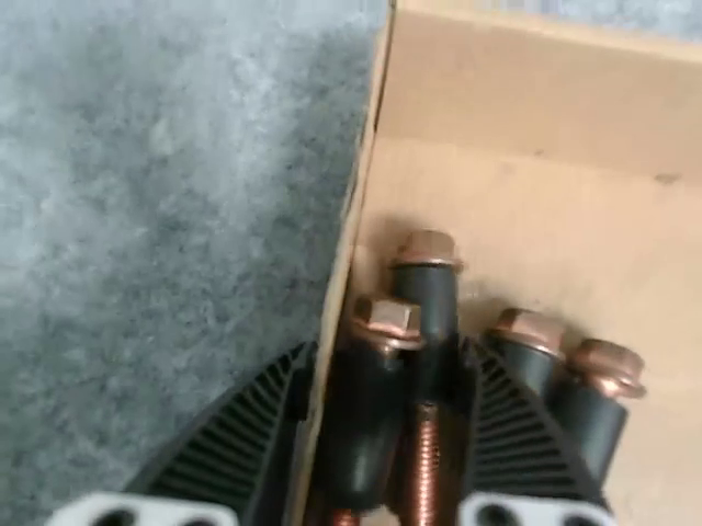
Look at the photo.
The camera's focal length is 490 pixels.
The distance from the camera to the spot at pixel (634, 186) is 0.154 meters.
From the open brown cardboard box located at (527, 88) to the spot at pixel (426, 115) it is 0.028 meters.
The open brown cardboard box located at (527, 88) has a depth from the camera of 0.121 meters.
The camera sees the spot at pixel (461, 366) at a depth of 0.117 meters.
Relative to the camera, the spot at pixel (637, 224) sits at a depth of 0.151 meters.
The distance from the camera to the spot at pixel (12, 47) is 0.156 meters.
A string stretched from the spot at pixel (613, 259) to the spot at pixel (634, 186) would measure 0.026 meters.
